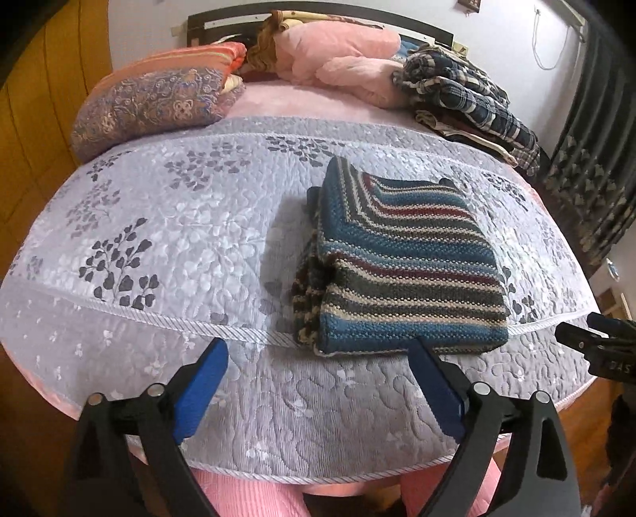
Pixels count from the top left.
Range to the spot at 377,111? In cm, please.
The camera is 74.0cm from the spot at 377,111.
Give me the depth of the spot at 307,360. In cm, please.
Its depth is about 24.7cm.
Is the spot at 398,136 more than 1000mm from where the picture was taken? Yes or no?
no
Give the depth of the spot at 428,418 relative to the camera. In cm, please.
Maybe 21.0cm.
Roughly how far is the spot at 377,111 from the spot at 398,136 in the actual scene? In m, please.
approx 0.249m
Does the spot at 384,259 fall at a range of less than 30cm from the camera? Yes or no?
yes
